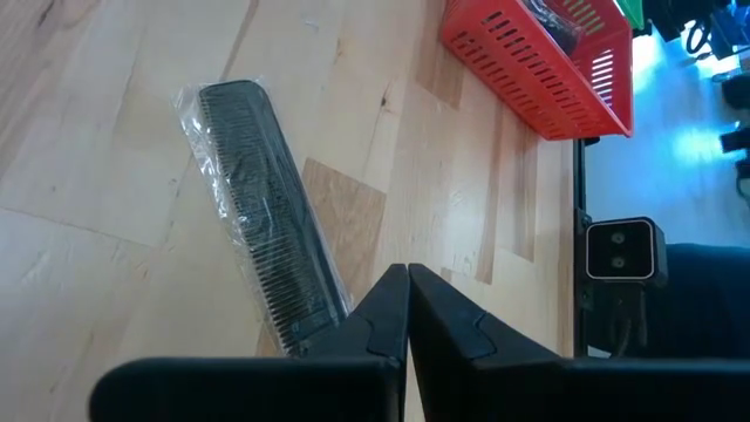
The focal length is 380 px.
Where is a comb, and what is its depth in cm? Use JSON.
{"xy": [298, 280], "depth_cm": 15.4}
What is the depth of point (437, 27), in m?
0.243
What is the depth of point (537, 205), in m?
0.277
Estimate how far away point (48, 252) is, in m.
0.111
